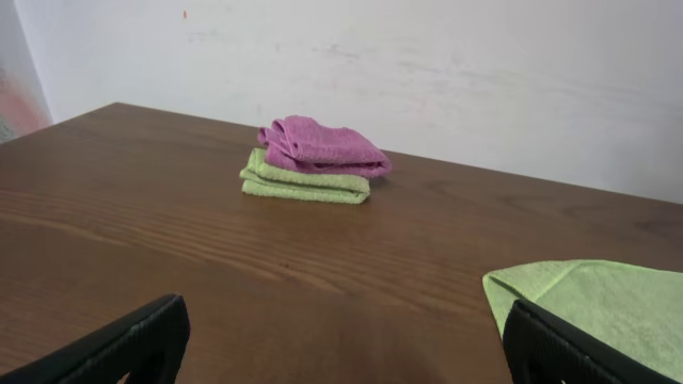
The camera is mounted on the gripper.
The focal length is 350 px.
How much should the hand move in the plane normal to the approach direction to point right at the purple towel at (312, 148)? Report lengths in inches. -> left by 1.6 in, down by 2.6 in
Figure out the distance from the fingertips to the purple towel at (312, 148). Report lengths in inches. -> about 13.3 in
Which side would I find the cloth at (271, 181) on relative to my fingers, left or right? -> left
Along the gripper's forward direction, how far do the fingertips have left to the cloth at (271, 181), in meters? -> about 0.327 m
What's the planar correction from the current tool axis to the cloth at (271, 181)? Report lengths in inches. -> left by 3.6 in, down by 4.2 in
